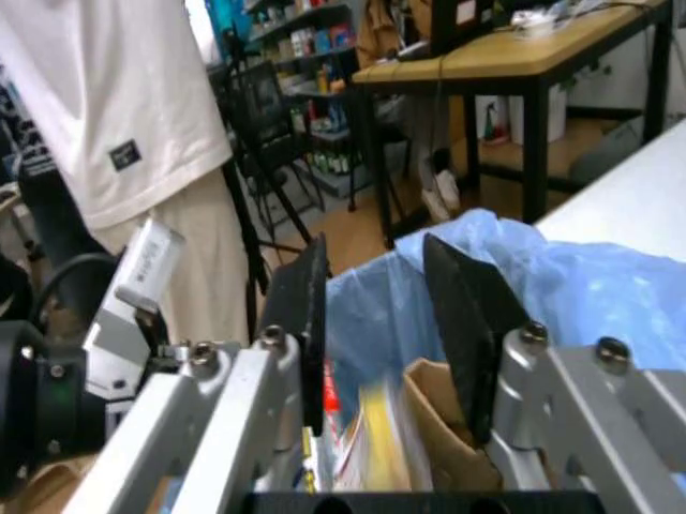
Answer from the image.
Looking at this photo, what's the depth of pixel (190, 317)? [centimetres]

77.4cm.

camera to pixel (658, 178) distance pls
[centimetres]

About 35.2cm from the camera.

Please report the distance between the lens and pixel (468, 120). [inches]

It's about 84.8in away.

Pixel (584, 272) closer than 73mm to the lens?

no

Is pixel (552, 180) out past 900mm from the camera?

yes

